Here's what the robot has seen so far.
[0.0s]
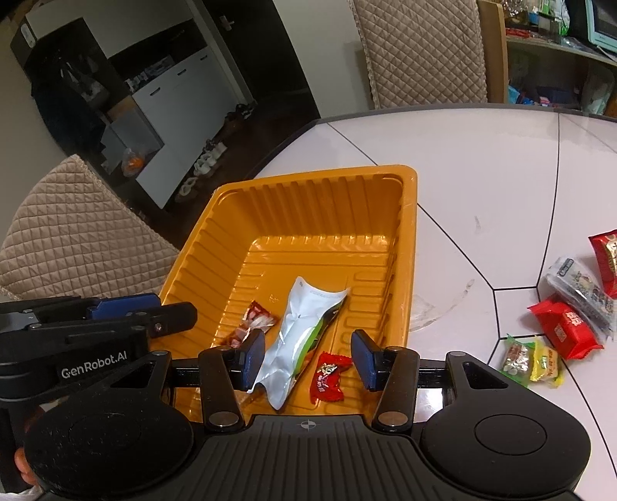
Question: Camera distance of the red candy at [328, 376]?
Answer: approx. 20 centimetres

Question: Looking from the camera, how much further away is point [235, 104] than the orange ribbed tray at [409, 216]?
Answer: approx. 237 centimetres

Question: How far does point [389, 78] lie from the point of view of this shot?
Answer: approx. 82 centimetres

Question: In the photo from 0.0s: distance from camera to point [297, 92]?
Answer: approx. 250 centimetres

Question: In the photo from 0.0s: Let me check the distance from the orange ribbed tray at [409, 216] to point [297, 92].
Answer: approx. 287 centimetres

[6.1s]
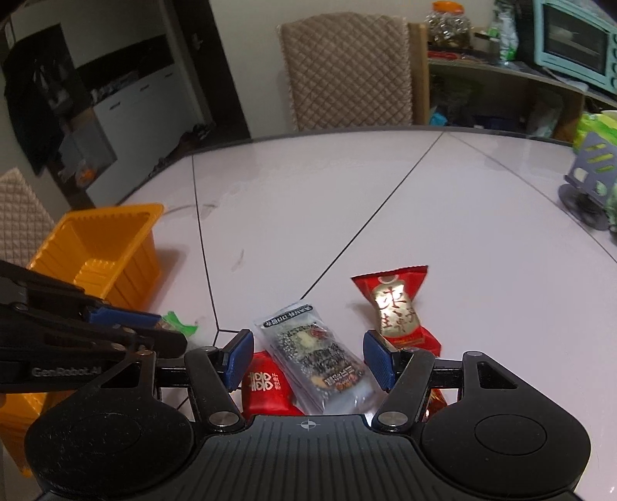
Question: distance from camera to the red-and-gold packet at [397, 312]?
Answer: approx. 17 centimetres

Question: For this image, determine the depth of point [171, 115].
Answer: approx. 225 centimetres

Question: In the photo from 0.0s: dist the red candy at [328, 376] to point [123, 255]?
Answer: approx. 78 centimetres

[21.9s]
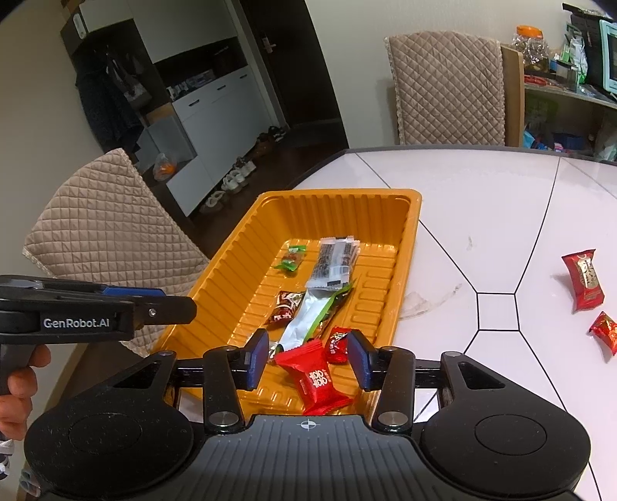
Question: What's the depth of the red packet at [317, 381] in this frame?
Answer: approx. 22 centimetres

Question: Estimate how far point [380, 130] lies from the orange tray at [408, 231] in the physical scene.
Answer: approx. 122 centimetres

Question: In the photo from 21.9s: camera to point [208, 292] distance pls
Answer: approx. 30 centimetres

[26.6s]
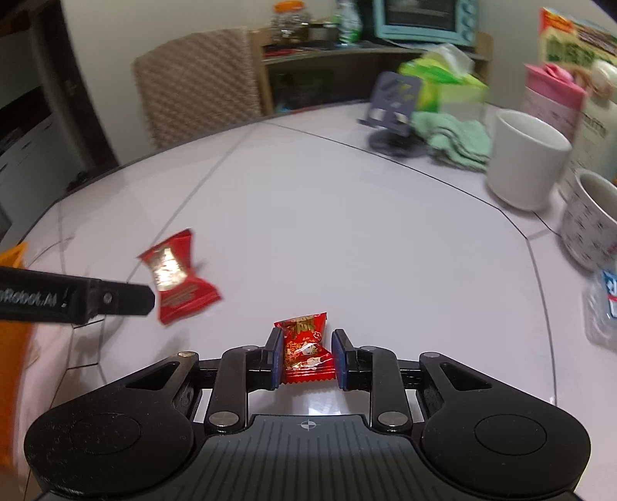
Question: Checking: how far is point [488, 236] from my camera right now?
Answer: approx. 22 centimetres

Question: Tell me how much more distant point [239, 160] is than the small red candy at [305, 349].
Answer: approx. 22 centimetres

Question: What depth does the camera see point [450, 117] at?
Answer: approx. 30 centimetres

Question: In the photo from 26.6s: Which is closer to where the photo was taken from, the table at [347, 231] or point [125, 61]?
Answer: the table at [347, 231]

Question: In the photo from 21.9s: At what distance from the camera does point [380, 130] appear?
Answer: approx. 127 centimetres

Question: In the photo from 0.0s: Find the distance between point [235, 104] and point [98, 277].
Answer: approx. 257 centimetres

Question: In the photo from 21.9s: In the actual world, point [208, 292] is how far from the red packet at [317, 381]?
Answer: approx. 16 centimetres

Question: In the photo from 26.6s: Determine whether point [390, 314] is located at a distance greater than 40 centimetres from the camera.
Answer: no

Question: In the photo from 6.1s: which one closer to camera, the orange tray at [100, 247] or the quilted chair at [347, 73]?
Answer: the orange tray

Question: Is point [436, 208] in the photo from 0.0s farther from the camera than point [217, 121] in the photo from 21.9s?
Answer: no

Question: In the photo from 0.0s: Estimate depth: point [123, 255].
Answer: approx. 73 centimetres

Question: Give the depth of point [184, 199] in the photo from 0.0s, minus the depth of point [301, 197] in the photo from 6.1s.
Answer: 164 centimetres

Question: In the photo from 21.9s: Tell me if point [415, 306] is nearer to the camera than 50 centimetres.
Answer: yes

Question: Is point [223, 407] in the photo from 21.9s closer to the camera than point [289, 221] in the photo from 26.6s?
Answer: yes

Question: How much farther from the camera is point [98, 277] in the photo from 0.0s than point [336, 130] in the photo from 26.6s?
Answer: 27 centimetres

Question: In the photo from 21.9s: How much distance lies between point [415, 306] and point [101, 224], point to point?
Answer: approx. 83 centimetres

